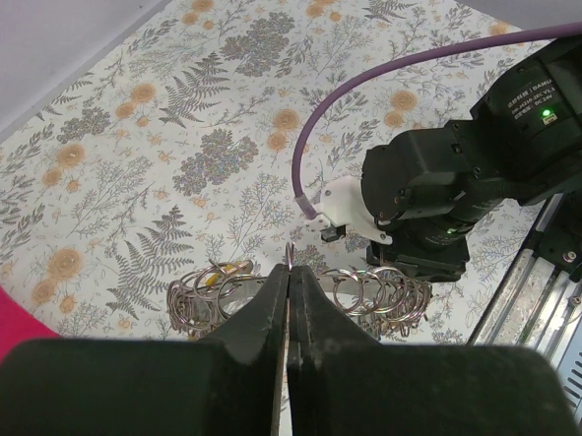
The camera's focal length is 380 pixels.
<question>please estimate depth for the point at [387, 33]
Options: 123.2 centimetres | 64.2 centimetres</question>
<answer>64.2 centimetres</answer>
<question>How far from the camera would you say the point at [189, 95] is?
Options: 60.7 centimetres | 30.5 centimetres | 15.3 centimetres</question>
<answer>60.7 centimetres</answer>
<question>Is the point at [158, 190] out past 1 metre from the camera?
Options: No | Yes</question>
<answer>No</answer>
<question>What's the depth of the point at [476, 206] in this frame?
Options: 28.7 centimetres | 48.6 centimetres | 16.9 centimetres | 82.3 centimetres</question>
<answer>28.7 centimetres</answer>
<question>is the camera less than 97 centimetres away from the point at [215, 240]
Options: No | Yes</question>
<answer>Yes</answer>
